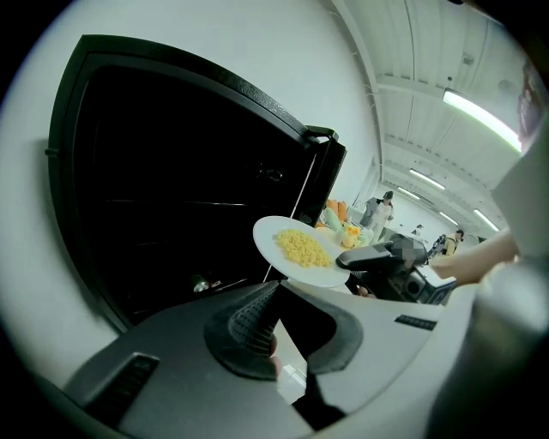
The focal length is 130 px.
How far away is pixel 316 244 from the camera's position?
0.190 meters

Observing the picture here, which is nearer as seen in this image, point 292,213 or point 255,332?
point 255,332

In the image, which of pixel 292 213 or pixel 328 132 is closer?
pixel 328 132

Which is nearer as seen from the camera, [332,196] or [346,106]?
[346,106]

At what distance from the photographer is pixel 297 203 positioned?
0.937ft

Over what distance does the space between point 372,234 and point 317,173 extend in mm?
701

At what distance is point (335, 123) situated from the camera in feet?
3.784

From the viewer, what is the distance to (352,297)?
0.227 feet

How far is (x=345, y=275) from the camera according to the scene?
14.6 centimetres

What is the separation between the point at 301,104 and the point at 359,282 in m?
1.144

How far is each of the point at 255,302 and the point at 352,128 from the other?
2149mm

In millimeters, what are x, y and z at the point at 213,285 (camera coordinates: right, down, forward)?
(-236, 253, 425)

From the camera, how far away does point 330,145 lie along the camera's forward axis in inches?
8.39

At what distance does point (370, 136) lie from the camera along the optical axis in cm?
199.2

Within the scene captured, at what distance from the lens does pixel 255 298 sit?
7.6 centimetres

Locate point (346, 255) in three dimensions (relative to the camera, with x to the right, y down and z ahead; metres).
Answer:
(0.099, 0.054, 0.168)

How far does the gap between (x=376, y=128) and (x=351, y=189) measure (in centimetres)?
149.3
